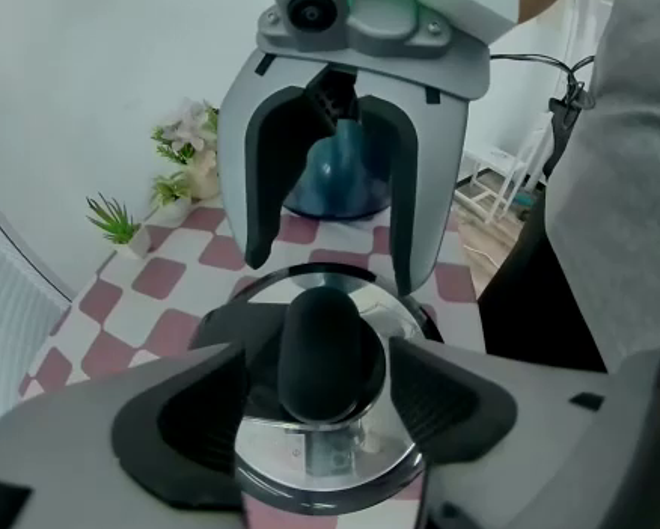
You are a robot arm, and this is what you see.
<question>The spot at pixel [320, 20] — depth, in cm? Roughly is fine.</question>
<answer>7 cm.</answer>
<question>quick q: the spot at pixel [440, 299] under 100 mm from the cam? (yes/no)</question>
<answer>No.</answer>
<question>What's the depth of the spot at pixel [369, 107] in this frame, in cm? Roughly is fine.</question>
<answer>10 cm.</answer>
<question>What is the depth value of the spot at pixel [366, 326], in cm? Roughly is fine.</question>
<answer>19 cm.</answer>
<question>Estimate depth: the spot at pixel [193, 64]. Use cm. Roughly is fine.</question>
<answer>39 cm.</answer>
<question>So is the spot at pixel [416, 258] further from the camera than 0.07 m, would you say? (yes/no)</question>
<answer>Yes.</answer>
